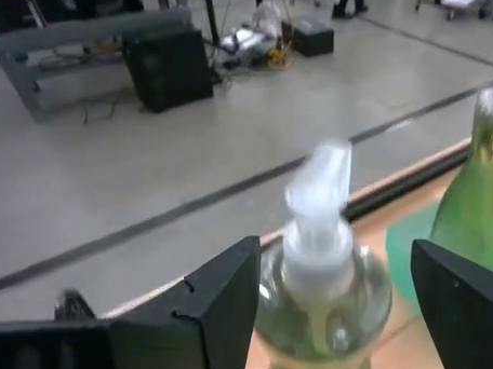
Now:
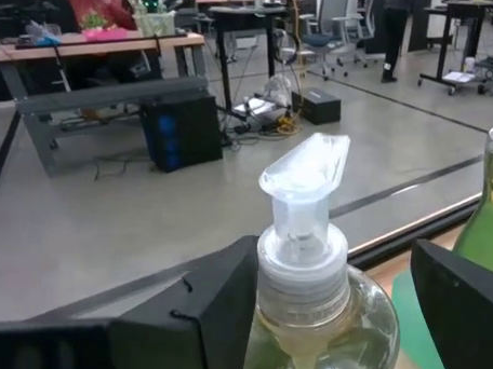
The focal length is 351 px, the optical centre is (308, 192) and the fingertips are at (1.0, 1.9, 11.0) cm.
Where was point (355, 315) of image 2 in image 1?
[358, 285]
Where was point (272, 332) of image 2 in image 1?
[293, 300]
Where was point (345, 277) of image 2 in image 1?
[350, 259]
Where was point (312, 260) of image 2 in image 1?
[325, 253]
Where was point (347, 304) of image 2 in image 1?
[352, 279]
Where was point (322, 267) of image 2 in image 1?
[333, 256]
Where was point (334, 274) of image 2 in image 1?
[343, 261]
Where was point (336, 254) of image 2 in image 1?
[344, 243]
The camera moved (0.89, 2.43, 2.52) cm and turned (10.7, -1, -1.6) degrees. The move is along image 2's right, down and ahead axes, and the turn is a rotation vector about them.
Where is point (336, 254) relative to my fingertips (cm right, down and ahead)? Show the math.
Match in image 1: (344, 243)
Lens distortion: small
Corrected for the turn = (344, 243) rotated by (-10.7, 1, 1.6) degrees = (350, 314)
Shift in y = 314 − 254 = 60 px
Pixels from centre = 314 − 192 = 122 px
Depth = (focal length × move down − pixels from centre × move ahead) ÷ shift = (351 × 2.43 − 122 × 2.52) ÷ 60 = (852.93 − 307.44) ÷ 60 = 545.49 ÷ 60 = 9.1 cm
Right of the camera = (x − centre x) × depth ÷ focal length = (336 − 308) × 9.1 ÷ 351 = 0.7 cm
Down from the camera = (y − centre y) × depth ÷ focal length = (254 − 192) × 9.1 ÷ 351 = 1.6 cm
Offset = (right, down, depth) − fingertips = (0.7, 1.6, 9.1) − (1.0, 1.9, 11.0) = (-0.3, -0.3, -1.9) cm
Between the fingers? yes
